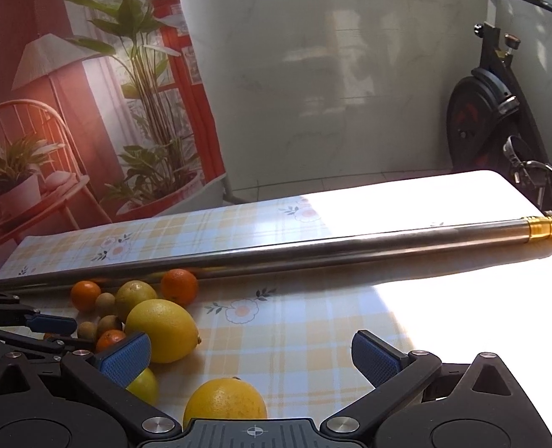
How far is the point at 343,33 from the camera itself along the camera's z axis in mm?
1085

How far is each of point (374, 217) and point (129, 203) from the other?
863mm

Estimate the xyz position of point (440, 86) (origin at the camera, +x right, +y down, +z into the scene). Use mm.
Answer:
(736, -629, 1167)

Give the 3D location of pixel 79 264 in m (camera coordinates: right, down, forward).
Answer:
(-0.285, 0.053, 0.390)

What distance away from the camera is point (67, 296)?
33.4cm

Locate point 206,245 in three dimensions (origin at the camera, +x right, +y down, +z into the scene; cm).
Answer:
(-8.4, 2.5, 37.4)

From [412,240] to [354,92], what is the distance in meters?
1.124

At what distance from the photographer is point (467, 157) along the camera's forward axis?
1007 millimetres

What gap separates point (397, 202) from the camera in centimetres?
39.2

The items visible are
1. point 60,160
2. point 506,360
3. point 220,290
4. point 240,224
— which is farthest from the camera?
point 60,160

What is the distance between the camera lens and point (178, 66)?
3.063 feet

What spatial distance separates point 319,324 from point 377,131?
125.6 centimetres

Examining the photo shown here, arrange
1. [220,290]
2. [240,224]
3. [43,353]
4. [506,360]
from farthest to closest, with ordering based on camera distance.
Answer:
[240,224] > [220,290] > [506,360] > [43,353]

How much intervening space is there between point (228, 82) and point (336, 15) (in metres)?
0.528

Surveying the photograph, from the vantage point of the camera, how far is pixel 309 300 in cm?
27.9

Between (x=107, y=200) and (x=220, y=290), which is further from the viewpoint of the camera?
(x=107, y=200)

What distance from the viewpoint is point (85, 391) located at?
61 millimetres

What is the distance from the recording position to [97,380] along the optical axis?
0.215 ft

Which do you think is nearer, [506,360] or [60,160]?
[506,360]

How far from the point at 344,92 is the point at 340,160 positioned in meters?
0.317

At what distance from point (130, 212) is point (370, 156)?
3.456 ft

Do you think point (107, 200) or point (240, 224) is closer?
point (240, 224)

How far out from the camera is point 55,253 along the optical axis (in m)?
0.433
